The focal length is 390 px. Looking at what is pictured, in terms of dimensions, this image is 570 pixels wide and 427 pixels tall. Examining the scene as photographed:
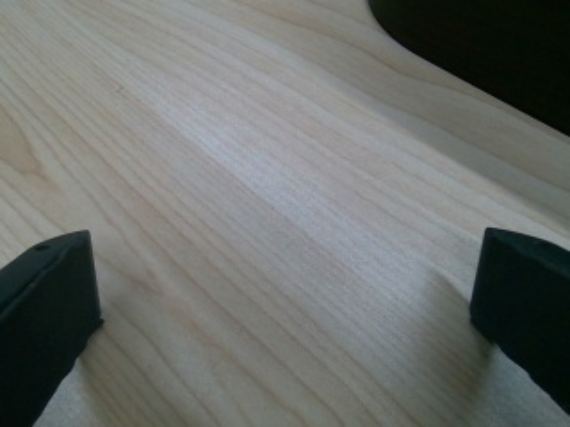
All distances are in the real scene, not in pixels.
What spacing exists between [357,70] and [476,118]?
4.1 centimetres

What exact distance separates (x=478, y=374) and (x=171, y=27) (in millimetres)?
145

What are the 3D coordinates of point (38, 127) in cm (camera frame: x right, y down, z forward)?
(-7.8, -2.7, 11.5)

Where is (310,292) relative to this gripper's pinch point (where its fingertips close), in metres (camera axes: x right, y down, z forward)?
(0.008, 0.011, -0.014)

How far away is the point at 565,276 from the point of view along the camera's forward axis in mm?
68

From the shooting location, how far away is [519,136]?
0.128 metres

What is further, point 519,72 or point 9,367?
point 519,72

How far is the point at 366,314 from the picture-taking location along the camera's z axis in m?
0.098

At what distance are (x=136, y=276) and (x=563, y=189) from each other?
0.404 ft

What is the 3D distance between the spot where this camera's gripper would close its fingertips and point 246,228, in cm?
1.2

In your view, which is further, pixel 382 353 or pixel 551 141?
pixel 551 141

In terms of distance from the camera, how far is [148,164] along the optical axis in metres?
0.112

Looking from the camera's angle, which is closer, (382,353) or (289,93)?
(382,353)

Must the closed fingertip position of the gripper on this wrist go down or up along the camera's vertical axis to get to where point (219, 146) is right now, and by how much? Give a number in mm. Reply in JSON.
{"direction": "up", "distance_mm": 29}

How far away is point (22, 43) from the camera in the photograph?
0.131 metres

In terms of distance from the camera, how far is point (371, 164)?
0.118 meters

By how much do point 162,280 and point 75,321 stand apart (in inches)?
1.11

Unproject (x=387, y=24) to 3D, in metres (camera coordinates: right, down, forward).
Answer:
(0.037, -0.069, 0.143)

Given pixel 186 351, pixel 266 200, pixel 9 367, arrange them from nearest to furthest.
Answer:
pixel 9 367
pixel 186 351
pixel 266 200

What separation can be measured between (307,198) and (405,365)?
49 mm

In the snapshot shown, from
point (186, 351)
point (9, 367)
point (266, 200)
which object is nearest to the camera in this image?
point (9, 367)

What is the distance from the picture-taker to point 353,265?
10.3cm

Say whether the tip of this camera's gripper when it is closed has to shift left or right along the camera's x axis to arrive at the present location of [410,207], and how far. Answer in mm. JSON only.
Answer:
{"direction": "right", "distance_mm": 37}

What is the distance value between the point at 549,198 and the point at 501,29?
5.1cm

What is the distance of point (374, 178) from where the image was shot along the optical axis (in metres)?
0.116

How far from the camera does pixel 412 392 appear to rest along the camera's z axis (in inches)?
3.56

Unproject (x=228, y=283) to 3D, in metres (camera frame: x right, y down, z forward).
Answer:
(-0.014, 0.018, 0.098)
